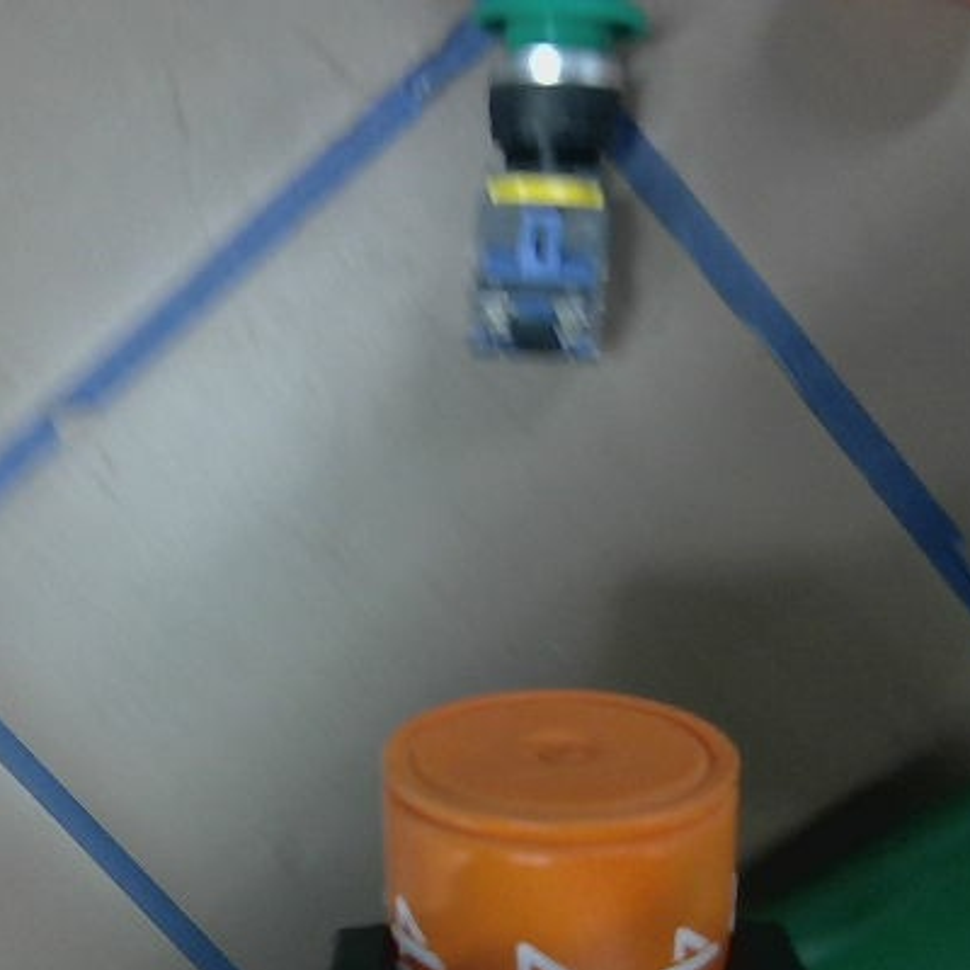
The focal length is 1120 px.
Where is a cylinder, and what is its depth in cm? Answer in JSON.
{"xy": [561, 922], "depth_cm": 13.1}
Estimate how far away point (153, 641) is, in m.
0.316
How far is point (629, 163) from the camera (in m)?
0.273
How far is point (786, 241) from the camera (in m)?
0.273
